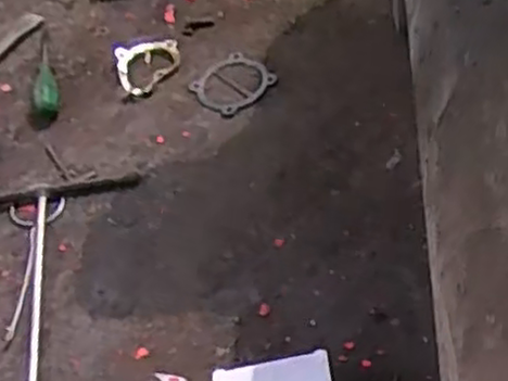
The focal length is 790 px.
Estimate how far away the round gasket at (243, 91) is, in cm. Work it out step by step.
Edge pixels: (206, 107), (259, 61)
Real size ≈ 8.4 cm
Size in the image = √((259 − 206)² + (107 − 61)²) = 70 px
Distance = focal length × real size ÷ size in the image = 790 × 8.4 ÷ 70 = 94.8 cm
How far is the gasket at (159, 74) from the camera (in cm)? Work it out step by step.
Edge pixels: (116, 70), (180, 58)
Real size ≈ 8.1 cm
Size in the image = √((180 − 116)² + (70 − 58)²) = 65 px
Distance = focal length × real size ÷ size in the image = 790 × 8.1 ÷ 65 = 98.4 cm
